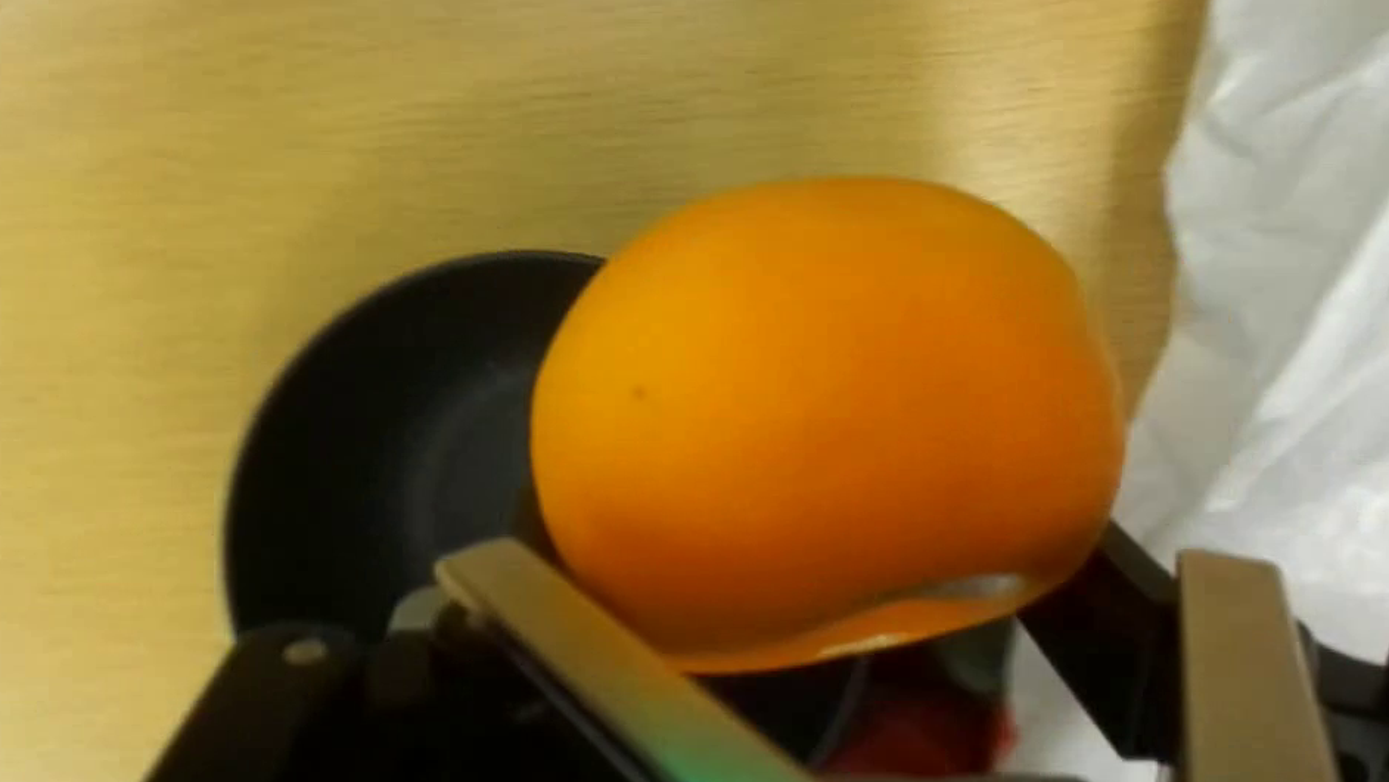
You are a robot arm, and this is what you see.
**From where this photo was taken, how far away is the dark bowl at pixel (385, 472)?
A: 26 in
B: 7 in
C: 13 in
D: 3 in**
C: 13 in

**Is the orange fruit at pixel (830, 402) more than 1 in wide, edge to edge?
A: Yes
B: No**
A: Yes

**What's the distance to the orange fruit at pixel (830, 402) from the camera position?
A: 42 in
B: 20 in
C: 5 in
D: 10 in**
C: 5 in

